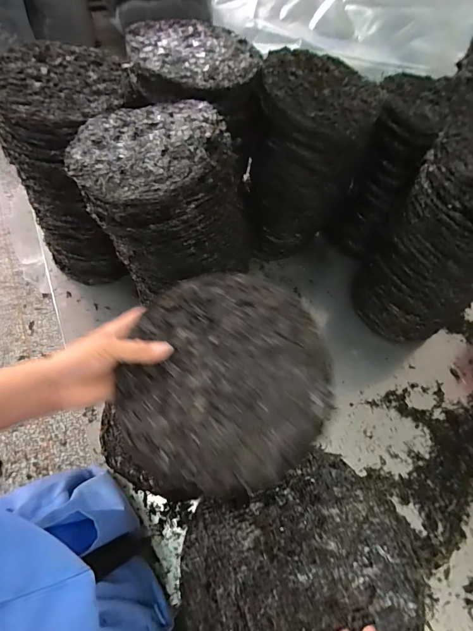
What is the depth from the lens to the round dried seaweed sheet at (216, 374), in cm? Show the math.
Edges: (223, 273), (223, 498)
True size across the view ~ 20.8 cm
Size in the image = 498 - 273 = 225 px
Focal length ~ 350 px
Depth = focal length * true size / size in the image = 350 * 20.8 / 225 = 32.4 cm
